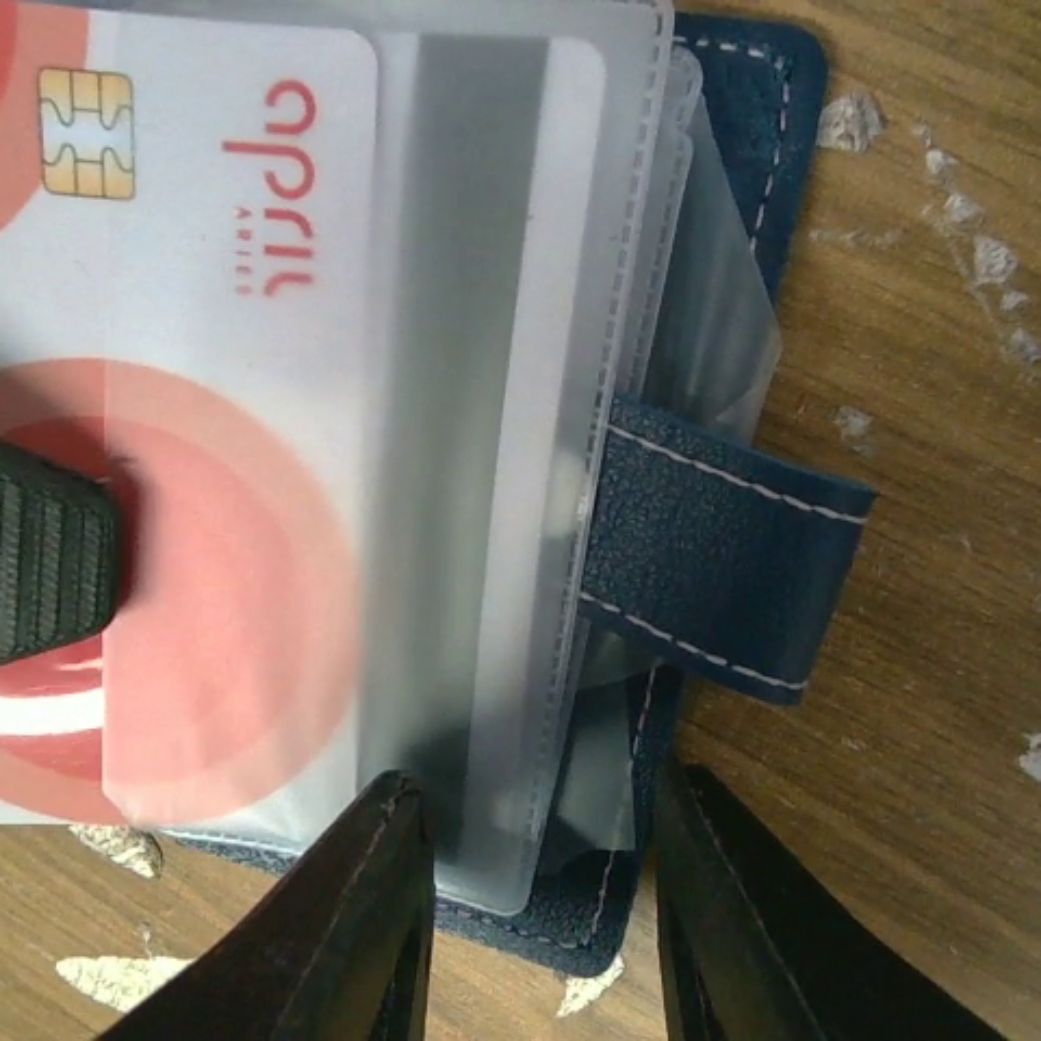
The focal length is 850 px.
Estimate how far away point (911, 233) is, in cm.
8.1
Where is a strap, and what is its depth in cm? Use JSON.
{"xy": [723, 543], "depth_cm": 7.6}
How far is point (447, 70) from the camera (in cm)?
7.4
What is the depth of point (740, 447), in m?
0.074
